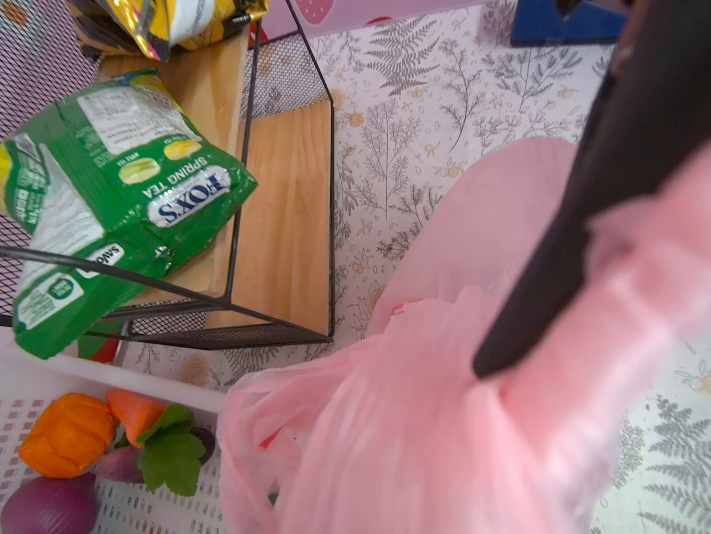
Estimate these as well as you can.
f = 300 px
[request] checking depth order, the spot at 11,40 or the white basket at 93,374 nearer the camera?
[reply] white basket at 93,374
[request] Which one's nearer, the spot at 149,164 or the spot at 413,132?
[reply] spot at 149,164
[request] Would you say the spot at 417,57 or the purple onion at 47,503 is farther from the camera?
[reply] spot at 417,57
[request] For this image, determine the depth of the spot at 92,275. [cm] Just the number.
[reply] 15.8
[request] how far is it the spot at 417,57 to the spot at 11,40
[cm] Just the number.
[reply] 44.1
[request] Along the viewing direction, how far away is the carrot at 134,409? [cm] Just the number.
[reply] 28.5
[request] Which is closest to the camera between the spot at 114,126 and the spot at 90,460?
[reply] spot at 114,126
